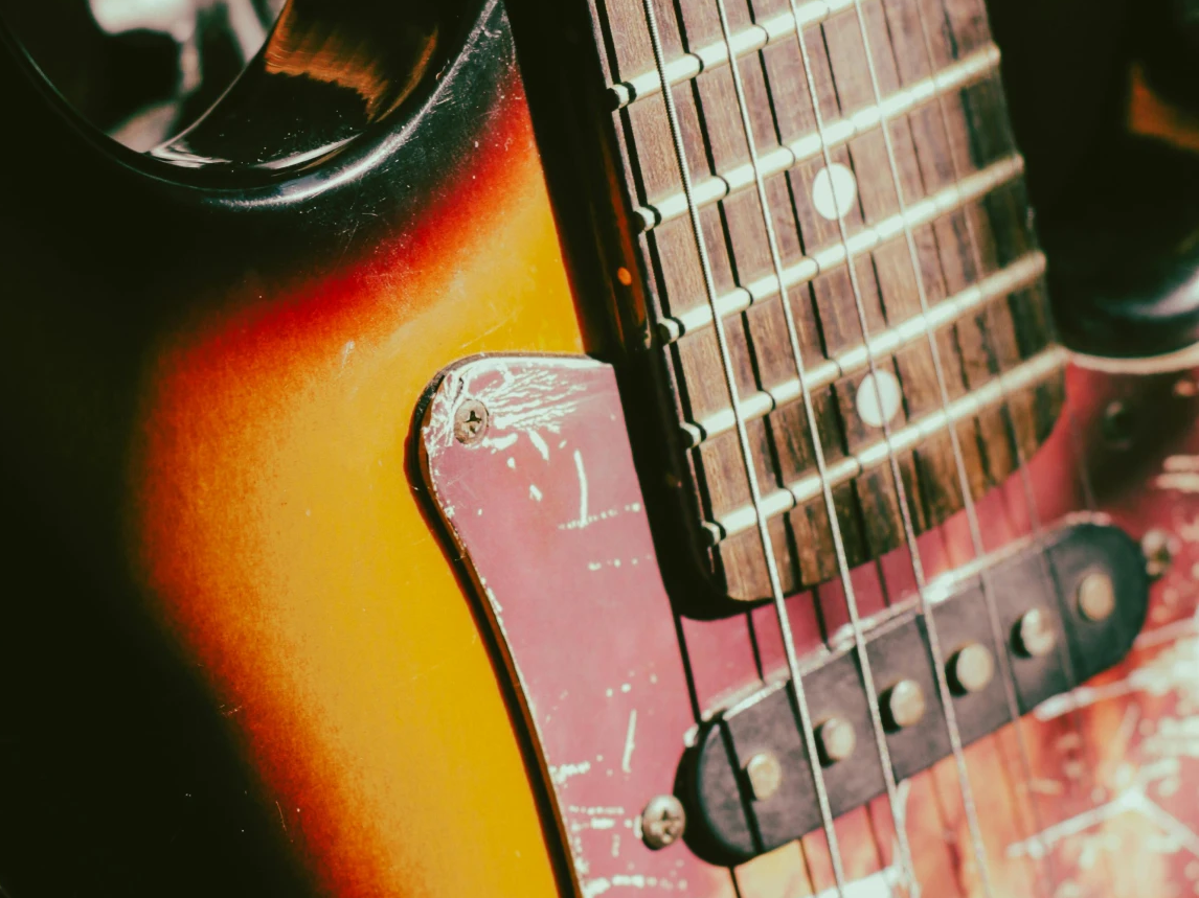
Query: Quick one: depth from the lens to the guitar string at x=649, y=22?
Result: 24.0cm
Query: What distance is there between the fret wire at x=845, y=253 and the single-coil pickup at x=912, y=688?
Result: 5.0cm
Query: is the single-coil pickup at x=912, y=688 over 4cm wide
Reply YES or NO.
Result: NO
